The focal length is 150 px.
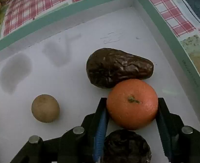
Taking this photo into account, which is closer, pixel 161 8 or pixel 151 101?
pixel 151 101

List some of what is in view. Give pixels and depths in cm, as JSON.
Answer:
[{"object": "small brown round fruit", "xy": [45, 108], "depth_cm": 12.3}, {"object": "orange", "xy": [132, 107], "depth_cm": 9.9}, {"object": "dark avocado", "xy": [118, 70], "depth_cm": 11.4}]

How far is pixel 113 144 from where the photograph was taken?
95mm

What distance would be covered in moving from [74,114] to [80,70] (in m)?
0.044

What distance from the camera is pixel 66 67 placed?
0.512 ft

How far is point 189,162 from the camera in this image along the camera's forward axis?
5.1cm

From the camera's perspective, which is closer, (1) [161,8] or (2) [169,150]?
(2) [169,150]

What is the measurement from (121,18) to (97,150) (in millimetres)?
144

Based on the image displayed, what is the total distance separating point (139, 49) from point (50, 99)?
10.0 cm

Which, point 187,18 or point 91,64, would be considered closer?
point 91,64

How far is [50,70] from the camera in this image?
159 mm

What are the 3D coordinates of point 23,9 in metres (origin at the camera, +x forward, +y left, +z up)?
(0.212, 0.139, 0.115)

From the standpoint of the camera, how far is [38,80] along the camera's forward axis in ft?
0.518

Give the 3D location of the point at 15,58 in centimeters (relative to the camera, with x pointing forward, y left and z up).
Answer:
(17.7, 11.5, 2.6)

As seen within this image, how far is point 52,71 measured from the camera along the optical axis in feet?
0.519

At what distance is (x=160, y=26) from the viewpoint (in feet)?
0.427

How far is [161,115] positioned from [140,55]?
71 millimetres

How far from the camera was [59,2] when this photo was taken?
191 millimetres
